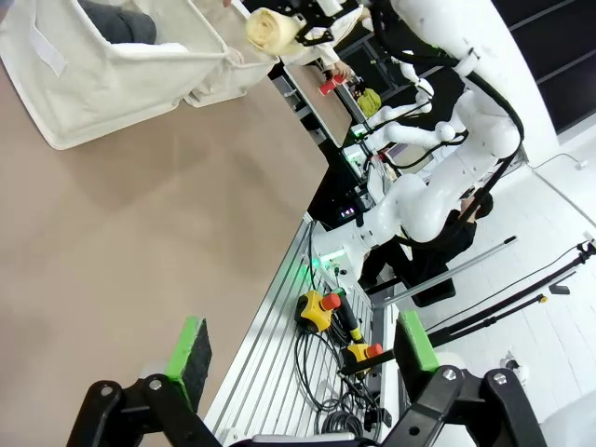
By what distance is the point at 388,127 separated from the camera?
198.4cm

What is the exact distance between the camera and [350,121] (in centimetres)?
259.7

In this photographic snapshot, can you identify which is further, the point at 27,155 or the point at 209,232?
the point at 209,232

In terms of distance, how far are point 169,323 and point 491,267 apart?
2967mm

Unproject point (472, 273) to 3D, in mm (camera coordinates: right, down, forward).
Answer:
(1573, 397, 2733)

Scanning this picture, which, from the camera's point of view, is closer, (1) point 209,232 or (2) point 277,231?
(1) point 209,232

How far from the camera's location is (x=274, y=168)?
0.736 meters

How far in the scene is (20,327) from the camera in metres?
0.195

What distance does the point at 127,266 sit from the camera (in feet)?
1.049

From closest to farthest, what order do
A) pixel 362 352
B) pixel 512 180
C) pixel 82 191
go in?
pixel 82 191
pixel 362 352
pixel 512 180

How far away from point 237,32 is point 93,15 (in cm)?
48.3

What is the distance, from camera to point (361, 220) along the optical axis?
3.324 feet

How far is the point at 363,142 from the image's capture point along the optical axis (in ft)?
7.220

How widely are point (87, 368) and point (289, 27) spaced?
0.573 m

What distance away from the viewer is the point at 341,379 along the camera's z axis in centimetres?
83.2

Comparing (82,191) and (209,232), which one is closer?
(82,191)

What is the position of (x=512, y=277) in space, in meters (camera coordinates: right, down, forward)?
(1.788, 0.398, 2.388)

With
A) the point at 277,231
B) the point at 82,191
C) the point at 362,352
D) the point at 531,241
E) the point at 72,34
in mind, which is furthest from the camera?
the point at 531,241

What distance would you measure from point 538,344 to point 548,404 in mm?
463

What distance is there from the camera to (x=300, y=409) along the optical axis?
649 mm

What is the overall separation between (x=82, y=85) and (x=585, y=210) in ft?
11.233

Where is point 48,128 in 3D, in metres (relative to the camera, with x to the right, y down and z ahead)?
(-0.270, -0.110, 0.285)

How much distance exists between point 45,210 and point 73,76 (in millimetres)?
133
